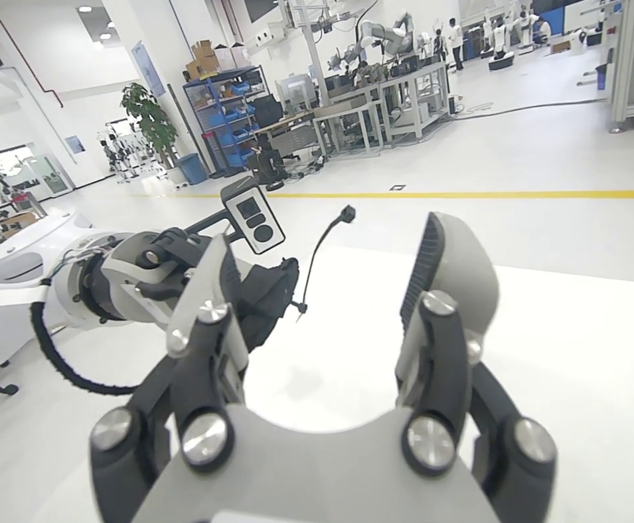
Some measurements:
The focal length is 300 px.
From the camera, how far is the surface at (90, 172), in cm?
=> 633.4 centimeters
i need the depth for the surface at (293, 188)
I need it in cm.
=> 353.2 centimeters
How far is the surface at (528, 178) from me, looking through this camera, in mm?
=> 2079 millimeters
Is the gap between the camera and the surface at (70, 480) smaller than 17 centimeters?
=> no
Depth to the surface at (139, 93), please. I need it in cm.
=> 468.6 centimeters
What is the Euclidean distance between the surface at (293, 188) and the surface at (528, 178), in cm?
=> 235.2 centimeters
